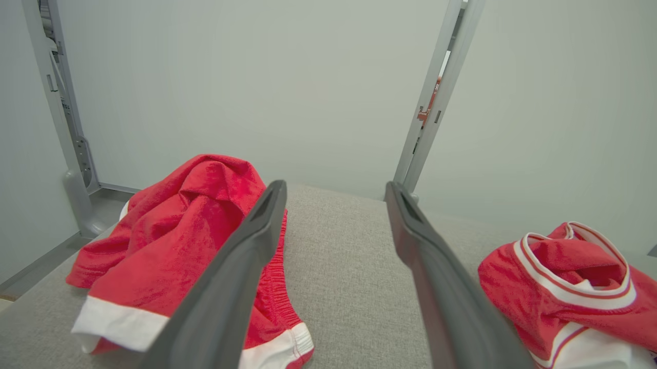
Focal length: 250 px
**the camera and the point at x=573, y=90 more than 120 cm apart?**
No

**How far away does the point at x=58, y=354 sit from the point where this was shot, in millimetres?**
About 176 mm

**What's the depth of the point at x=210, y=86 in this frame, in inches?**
About 26.9 in

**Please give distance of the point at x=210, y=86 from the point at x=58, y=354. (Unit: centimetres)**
About 64.9 cm

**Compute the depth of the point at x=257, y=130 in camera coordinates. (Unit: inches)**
About 28.8 in

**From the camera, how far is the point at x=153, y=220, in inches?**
About 7.1 in

